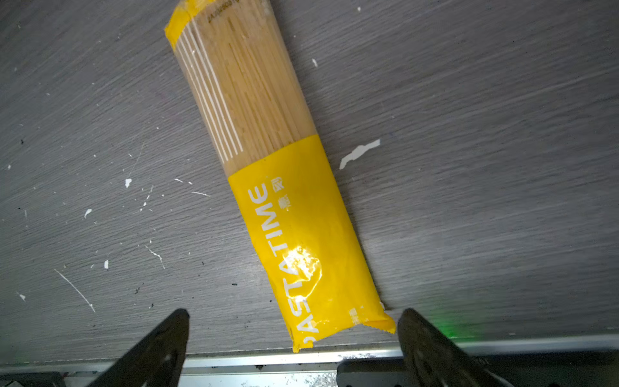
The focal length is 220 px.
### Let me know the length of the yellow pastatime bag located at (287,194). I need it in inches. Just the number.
5.1

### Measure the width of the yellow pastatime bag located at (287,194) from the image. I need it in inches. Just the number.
2.8

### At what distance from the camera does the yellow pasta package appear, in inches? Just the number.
5.8

